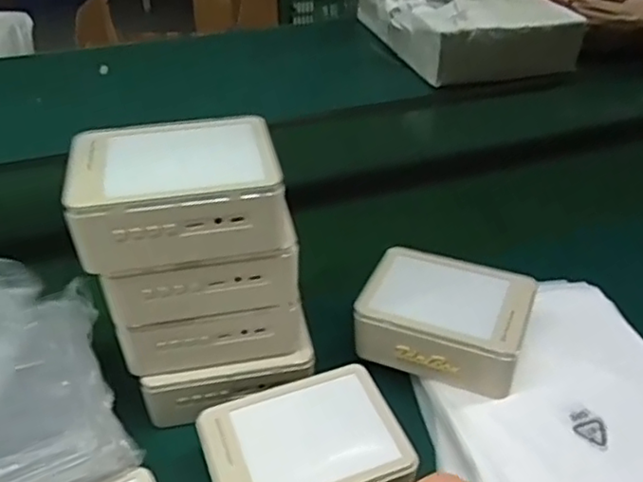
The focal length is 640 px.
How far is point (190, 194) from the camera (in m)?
0.433
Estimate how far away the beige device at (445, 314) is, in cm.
58.1
